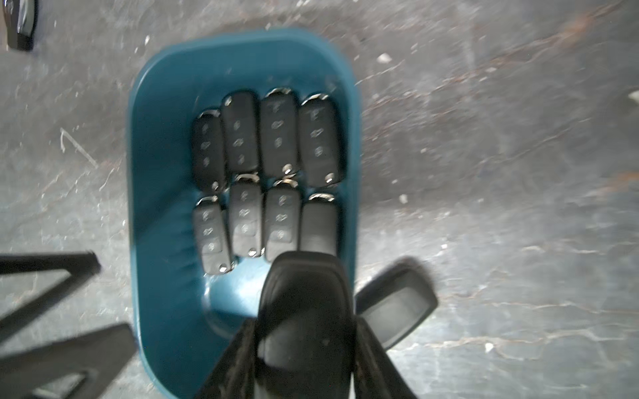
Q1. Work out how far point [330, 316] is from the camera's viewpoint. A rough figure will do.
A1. Approximately 8 centimeters.

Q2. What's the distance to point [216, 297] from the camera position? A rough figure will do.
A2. Approximately 23 centimeters.

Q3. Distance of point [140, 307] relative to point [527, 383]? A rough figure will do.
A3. Approximately 31 centimeters.

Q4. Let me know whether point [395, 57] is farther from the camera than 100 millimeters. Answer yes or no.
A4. Yes.

